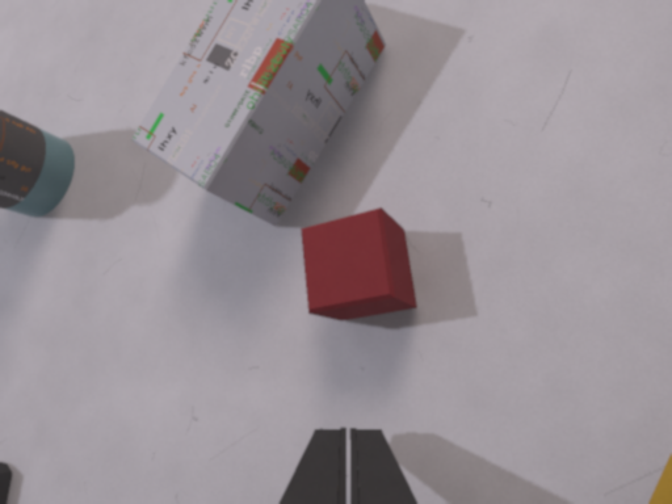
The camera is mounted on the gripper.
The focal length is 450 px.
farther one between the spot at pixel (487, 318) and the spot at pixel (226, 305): spot at pixel (226, 305)
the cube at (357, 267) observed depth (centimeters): 12.3
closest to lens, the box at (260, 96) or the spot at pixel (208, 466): box at (260, 96)
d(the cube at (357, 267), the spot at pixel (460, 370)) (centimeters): 4.3
